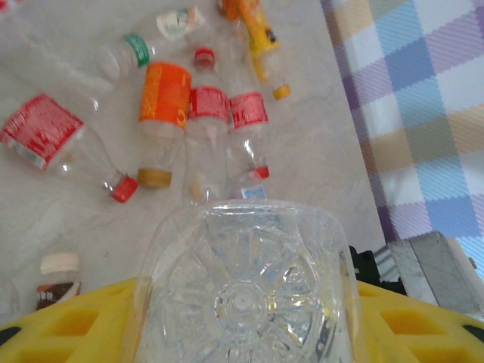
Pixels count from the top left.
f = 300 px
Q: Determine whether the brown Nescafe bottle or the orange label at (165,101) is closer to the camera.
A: The brown Nescafe bottle
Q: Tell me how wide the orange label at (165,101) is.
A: 5.5 centimeters
